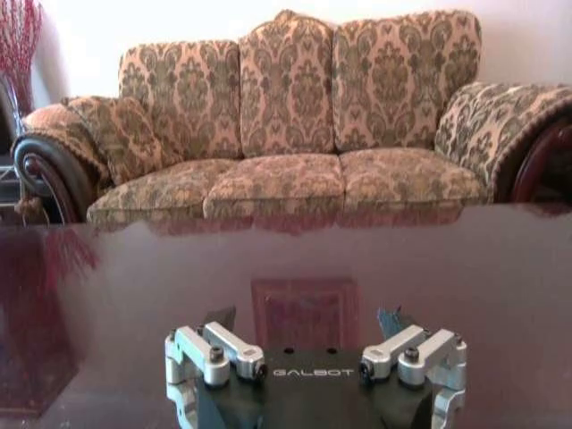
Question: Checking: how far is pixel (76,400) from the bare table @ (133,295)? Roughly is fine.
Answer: Approx. 0.2 m.

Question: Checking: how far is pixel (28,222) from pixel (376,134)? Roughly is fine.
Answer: Approx. 1.8 m.

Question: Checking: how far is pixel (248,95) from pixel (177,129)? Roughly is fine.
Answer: Approx. 0.4 m.

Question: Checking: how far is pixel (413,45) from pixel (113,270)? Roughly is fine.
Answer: Approx. 1.6 m.

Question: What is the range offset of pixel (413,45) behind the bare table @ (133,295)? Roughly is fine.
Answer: Approx. 1.0 m.

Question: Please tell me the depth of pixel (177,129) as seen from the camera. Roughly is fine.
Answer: Approx. 1.7 m.

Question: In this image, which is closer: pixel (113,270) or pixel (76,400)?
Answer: Pixel (76,400).

